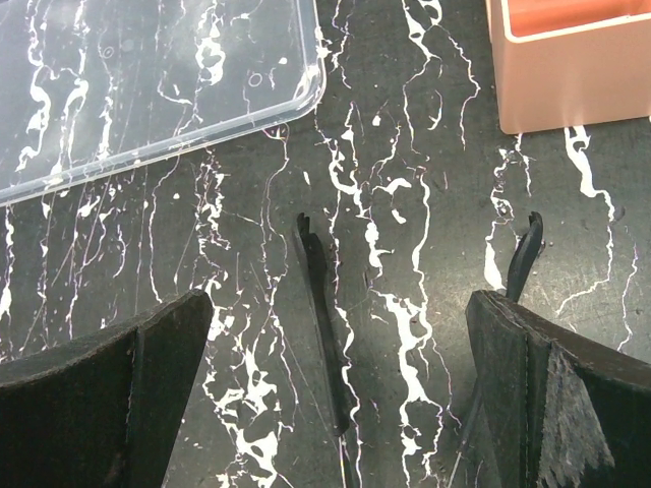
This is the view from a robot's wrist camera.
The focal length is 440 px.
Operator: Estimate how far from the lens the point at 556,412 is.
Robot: 82 mm.
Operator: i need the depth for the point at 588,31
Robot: 170 mm.
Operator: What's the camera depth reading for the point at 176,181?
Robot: 335 mm.
